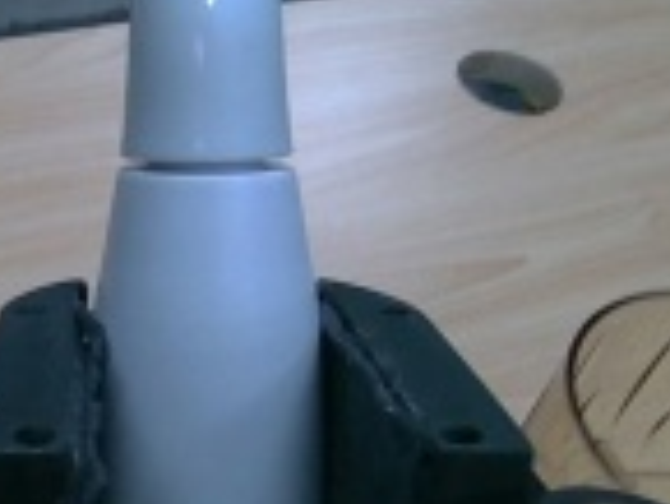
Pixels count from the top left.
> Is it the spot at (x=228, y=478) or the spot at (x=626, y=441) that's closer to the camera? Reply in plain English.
The spot at (x=228, y=478) is in front.
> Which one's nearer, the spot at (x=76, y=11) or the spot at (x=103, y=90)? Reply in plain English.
Closer: the spot at (x=103, y=90)
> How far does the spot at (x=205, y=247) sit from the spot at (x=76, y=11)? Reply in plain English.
I get 146.5 cm.
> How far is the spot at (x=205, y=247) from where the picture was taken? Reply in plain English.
Looks like 8.7 cm.
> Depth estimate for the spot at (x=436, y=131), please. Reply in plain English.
Depth: 46.6 cm.
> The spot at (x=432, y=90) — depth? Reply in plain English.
That's 48.7 cm.
